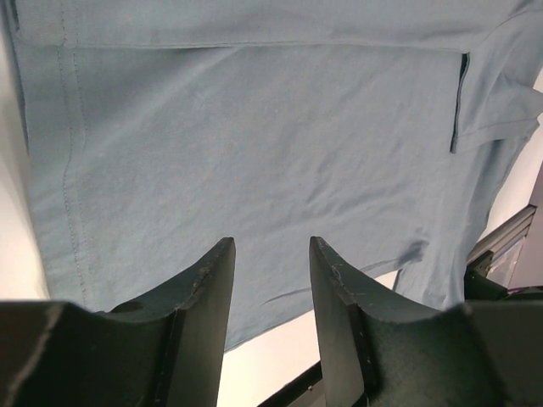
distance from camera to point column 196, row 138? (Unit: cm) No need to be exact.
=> 21
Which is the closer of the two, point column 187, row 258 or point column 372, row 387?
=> point column 372, row 387
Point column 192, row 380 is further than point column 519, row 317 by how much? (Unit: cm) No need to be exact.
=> 4
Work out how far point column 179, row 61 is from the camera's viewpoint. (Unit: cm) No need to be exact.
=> 19
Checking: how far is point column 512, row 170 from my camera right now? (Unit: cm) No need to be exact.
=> 59
